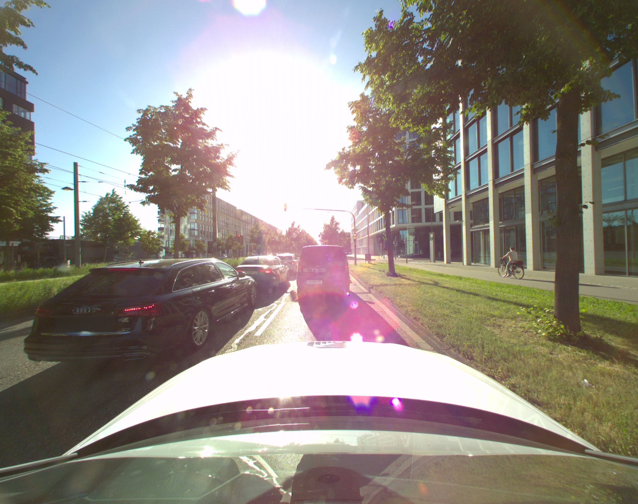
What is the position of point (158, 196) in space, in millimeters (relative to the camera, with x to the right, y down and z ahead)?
(-8209, -2670, 11886)

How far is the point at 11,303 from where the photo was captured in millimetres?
5846

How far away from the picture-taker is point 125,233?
23357mm

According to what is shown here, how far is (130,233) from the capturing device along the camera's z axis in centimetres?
2340

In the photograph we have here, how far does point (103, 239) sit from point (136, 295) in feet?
141

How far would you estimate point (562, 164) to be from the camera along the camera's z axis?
3.75 metres

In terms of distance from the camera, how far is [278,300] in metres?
7.53

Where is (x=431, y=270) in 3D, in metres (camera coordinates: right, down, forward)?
(9.30, 1.65, 20.47)

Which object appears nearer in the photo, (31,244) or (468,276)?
(468,276)

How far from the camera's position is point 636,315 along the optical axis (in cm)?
515

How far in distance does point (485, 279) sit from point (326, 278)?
9827 millimetres

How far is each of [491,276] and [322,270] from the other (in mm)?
11861

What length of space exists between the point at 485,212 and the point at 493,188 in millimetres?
4910

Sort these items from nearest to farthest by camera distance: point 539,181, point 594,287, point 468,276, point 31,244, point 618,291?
point 618,291 → point 594,287 → point 468,276 → point 539,181 → point 31,244

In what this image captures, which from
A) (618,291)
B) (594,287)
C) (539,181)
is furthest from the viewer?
(539,181)

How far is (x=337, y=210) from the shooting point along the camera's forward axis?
23678 mm

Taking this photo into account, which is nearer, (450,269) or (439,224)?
(450,269)

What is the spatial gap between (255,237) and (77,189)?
1932 inches

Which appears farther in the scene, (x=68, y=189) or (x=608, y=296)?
(x=68, y=189)

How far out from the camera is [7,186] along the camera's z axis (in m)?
14.0

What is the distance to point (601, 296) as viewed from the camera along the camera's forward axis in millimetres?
7558

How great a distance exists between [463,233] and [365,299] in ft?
70.6

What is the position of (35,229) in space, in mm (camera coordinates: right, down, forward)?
(-28465, -2004, 23631)
